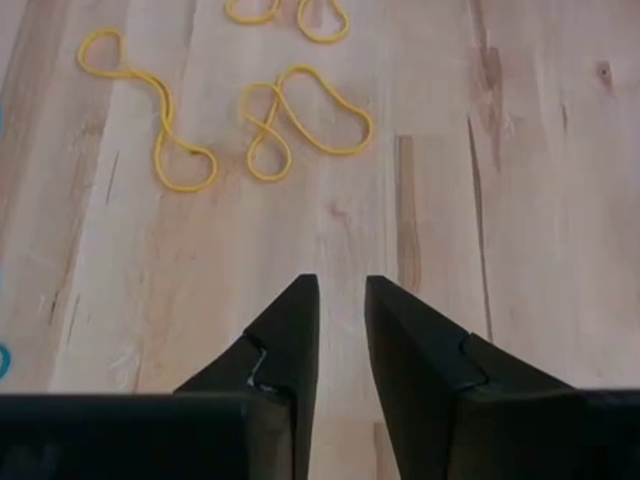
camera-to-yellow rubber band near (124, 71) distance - 29.9 cm
